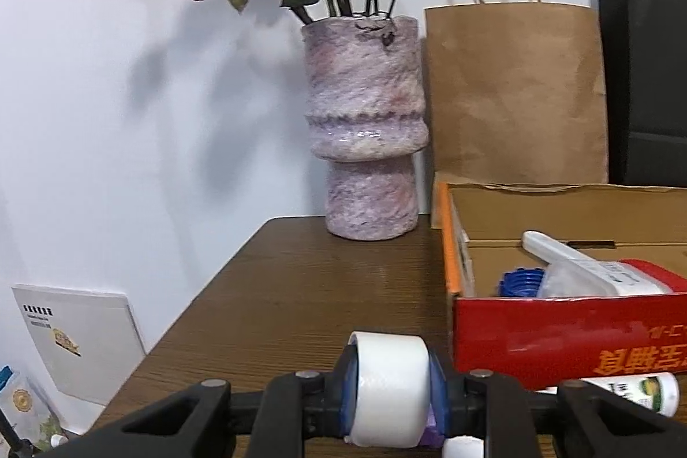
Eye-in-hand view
Suppose a radar at the camera lens pinged once. Would the echo off the vase @ <367, 127> arrive before the echo off the white tape roll @ <392, 388>?
(A) yes
(B) no
(B) no
Suppose the gripper picks items starting from the bottom of the frame and working up. Which of the vase @ <367, 127> or the white tape roll @ <392, 388> does it pick first?
(A) the white tape roll
(B) the vase
(A) the white tape roll
To fix the centring error on the cardboard box @ <543, 341>, should the camera be rotated right or left?
(A) right
(B) left
(A) right
